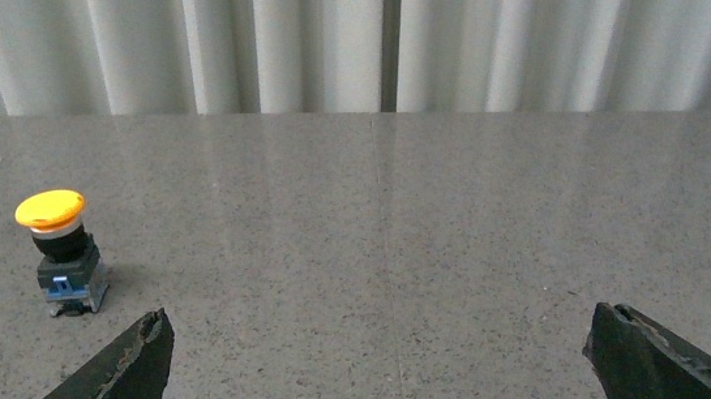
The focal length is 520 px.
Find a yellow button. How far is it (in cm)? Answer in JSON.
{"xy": [50, 210], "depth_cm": 30.9}
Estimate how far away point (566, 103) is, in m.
0.684
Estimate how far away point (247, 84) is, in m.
0.700
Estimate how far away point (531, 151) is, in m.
0.548
